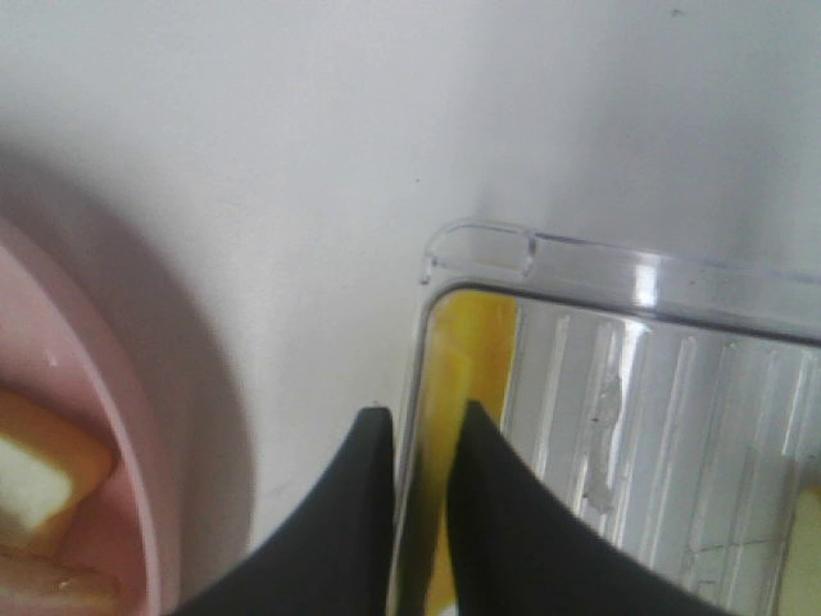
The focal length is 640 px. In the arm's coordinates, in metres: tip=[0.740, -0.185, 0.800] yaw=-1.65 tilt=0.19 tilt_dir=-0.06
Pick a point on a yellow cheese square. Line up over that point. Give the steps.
Yellow cheese square: at (477, 339)
Going straight down, the gripper lands at: (406, 359)
Offset right in the picture ≈ 0.018 m
Offset up in the picture ≈ 0.007 m
Picture right, in the arm's axes = (cos(yaw), sin(yaw)) = (cos(-1.65), sin(-1.65)) = (-0.079, -0.997)
Picture up, in the arm's axes = (-sin(yaw), cos(yaw)) = (0.997, -0.079)
Move = offset right · picture right + offset up · picture up = 0.018 · (-0.079, -0.997) + 0.007 · (0.997, -0.079) = (0.006, -0.018) m
New position = tip + move = (0.740, -0.185) + (0.006, -0.018) = (0.746, -0.203) m
Length of the move = √(0.006² + (-0.018)²) = 0.019 m
Lined up before the move (within 0.02 m)? 0.019 < 0.02, so yes
